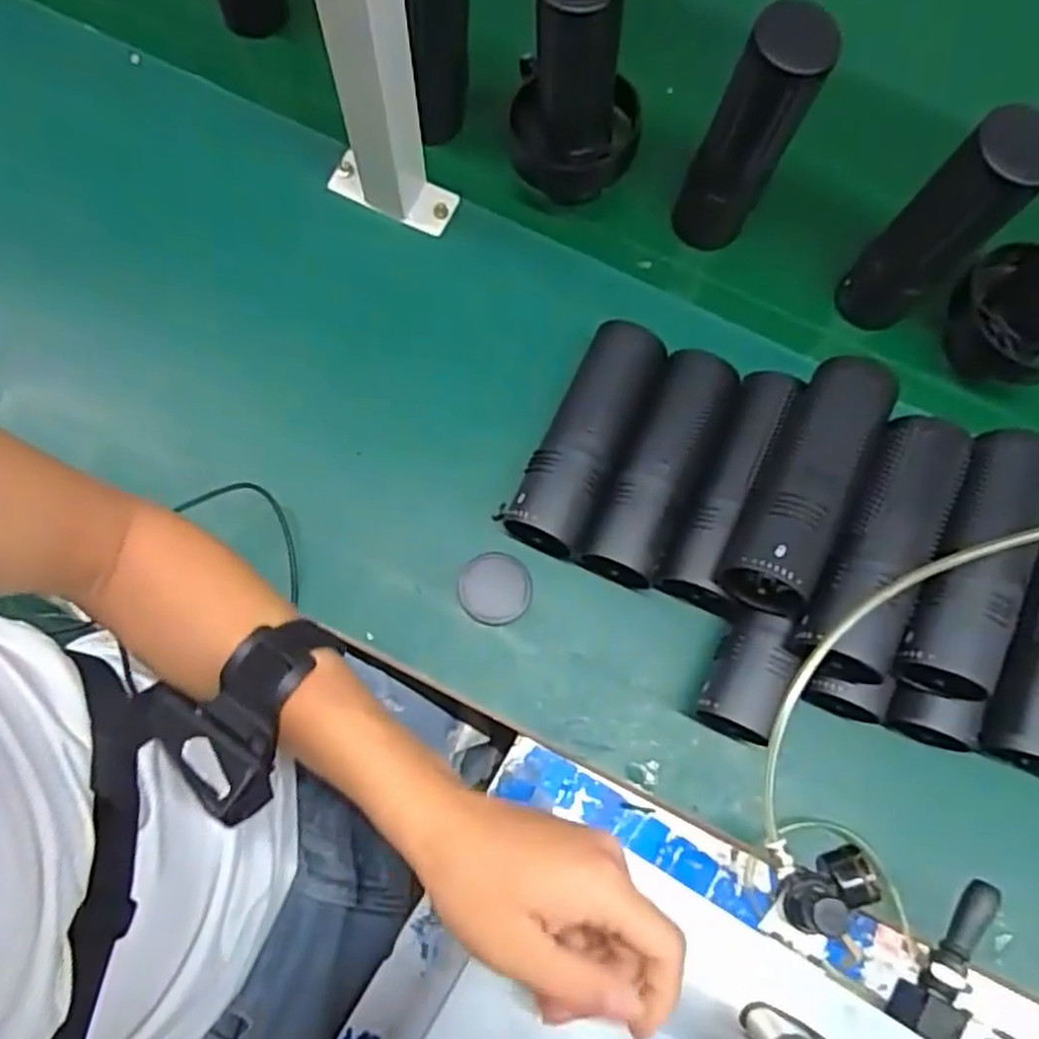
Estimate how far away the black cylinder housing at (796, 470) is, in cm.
47.4
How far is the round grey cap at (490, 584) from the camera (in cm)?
54.5
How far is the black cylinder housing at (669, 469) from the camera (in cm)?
53.3
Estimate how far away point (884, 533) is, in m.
0.44
